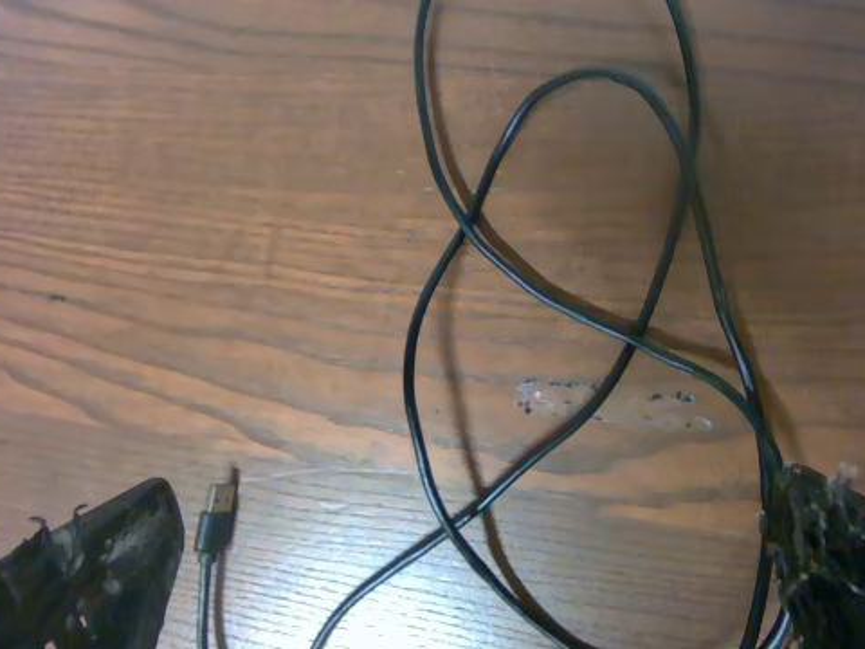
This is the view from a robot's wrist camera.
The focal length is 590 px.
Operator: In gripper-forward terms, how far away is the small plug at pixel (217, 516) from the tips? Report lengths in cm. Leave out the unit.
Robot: 13.6
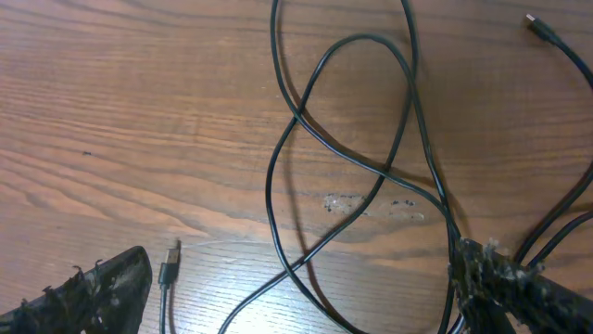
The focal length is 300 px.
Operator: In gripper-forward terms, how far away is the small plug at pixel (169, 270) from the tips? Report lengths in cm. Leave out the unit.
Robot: 13.4
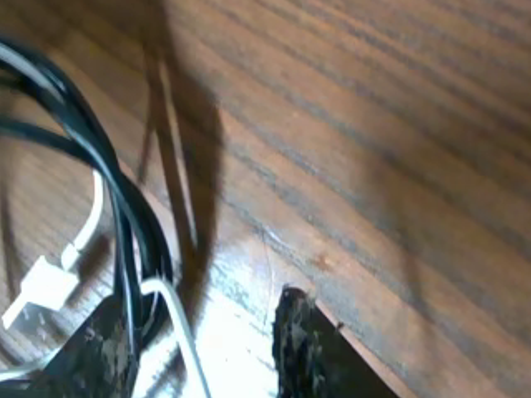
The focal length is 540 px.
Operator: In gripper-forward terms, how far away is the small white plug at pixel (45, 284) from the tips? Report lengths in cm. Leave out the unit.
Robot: 8.1
